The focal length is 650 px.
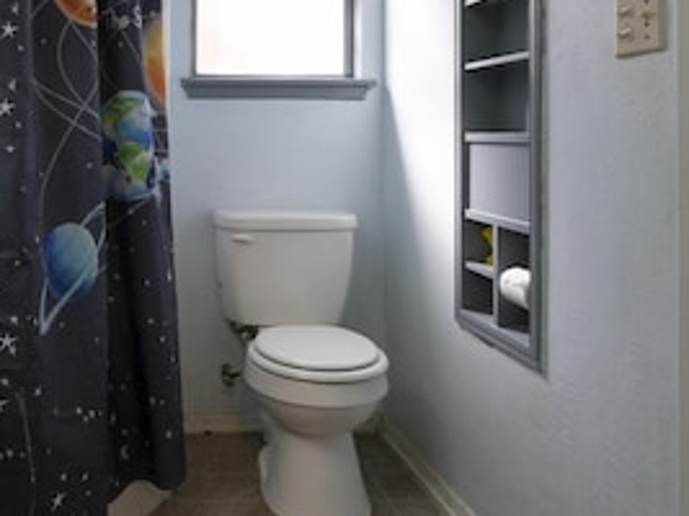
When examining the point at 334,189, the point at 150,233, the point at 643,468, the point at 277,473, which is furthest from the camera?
the point at 334,189

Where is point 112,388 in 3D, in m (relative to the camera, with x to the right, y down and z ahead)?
(-0.62, 0.34, 1.72)

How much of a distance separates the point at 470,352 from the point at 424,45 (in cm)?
89

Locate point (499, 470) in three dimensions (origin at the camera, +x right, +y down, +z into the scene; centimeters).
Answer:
(33, 49, 182)

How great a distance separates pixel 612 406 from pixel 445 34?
1030mm

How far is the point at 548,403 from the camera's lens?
1593 millimetres

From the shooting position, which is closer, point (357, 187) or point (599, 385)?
point (599, 385)

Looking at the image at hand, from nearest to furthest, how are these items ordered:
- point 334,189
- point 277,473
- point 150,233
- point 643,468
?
point 643,468 < point 150,233 < point 277,473 < point 334,189

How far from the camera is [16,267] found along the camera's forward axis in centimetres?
128

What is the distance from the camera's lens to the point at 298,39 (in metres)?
2.34

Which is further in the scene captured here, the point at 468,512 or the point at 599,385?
the point at 468,512

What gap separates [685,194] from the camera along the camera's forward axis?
3.61 feet

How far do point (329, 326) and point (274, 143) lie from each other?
64cm

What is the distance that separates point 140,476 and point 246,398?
2.12 ft

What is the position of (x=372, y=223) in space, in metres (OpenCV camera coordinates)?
(0.08, -0.14, 2.43)

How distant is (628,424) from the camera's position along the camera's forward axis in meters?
1.36

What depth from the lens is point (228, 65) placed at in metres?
2.27

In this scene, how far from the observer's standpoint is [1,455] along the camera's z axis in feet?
4.36

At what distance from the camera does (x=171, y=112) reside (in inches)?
85.6

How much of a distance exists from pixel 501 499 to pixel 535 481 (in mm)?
183

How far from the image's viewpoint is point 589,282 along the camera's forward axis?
143 centimetres

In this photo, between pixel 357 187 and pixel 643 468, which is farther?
pixel 357 187

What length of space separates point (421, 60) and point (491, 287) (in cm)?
70
